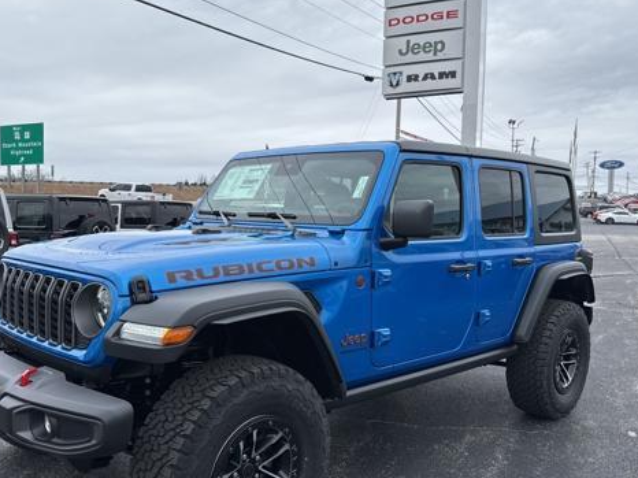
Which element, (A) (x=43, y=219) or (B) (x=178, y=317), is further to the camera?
(A) (x=43, y=219)

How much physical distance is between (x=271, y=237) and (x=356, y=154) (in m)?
0.73

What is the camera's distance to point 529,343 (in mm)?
4266

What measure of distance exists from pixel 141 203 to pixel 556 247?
9847 mm

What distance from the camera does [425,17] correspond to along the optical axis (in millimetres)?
18930

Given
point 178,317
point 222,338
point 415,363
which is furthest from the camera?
point 415,363

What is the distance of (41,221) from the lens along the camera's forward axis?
36.2 feet

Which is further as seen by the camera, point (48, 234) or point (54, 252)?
point (48, 234)

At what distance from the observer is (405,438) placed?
159 inches

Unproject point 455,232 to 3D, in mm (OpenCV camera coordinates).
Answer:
(808, -37, 3651)

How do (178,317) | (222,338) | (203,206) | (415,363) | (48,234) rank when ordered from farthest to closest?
(48,234) > (203,206) > (415,363) > (222,338) > (178,317)

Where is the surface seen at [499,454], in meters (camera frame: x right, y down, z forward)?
(1.14, 1.37, 3.84)

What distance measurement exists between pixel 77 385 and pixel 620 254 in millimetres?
21043

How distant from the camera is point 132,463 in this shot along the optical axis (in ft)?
7.50

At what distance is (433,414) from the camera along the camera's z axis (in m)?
4.53

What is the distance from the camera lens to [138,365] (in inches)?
98.5

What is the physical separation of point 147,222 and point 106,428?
441 inches

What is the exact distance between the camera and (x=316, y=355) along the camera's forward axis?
281 centimetres

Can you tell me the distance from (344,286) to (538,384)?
201 cm

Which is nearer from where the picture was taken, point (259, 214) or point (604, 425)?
point (259, 214)

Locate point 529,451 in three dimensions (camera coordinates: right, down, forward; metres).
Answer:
(1.35, 1.36, 3.89)

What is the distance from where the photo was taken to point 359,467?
3.55 metres

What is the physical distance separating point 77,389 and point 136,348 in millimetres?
340
